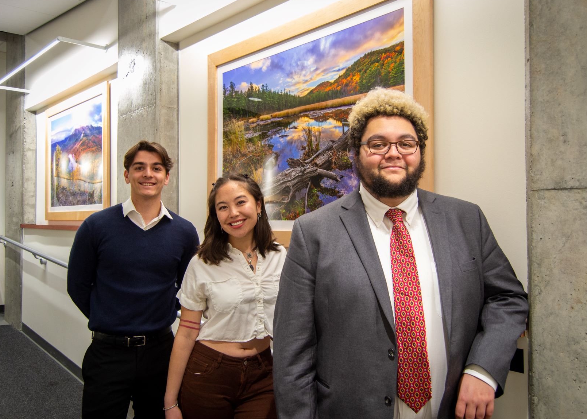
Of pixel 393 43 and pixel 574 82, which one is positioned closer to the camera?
pixel 574 82

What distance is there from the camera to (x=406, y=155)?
1476mm

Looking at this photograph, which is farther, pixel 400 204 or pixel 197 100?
pixel 197 100

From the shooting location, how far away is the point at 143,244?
2.39 m

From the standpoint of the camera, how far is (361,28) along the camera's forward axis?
2142 millimetres

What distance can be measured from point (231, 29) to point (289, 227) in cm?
151

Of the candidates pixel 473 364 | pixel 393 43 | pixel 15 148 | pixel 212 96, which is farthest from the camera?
pixel 15 148

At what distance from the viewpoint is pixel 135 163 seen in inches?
95.4

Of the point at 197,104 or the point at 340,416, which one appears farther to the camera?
the point at 197,104

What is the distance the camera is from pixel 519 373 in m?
1.66

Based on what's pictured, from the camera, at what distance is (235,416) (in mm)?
1802

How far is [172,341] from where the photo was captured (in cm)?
249

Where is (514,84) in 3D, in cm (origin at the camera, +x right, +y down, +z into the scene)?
(89, -50, 167)

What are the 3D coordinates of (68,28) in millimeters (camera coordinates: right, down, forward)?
(-2658, -2138, 4925)

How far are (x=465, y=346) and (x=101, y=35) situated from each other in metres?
4.43

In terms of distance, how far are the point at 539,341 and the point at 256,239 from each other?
4.06 ft

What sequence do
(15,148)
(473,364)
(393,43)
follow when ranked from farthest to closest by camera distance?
(15,148)
(393,43)
(473,364)

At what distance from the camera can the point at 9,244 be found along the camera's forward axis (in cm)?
639

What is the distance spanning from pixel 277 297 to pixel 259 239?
425 millimetres

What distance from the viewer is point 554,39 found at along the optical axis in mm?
1374

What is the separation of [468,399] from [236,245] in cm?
116

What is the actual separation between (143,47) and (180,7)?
22.0 inches

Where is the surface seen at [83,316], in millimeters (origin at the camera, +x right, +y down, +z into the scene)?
(-2272, 1162, 4503)
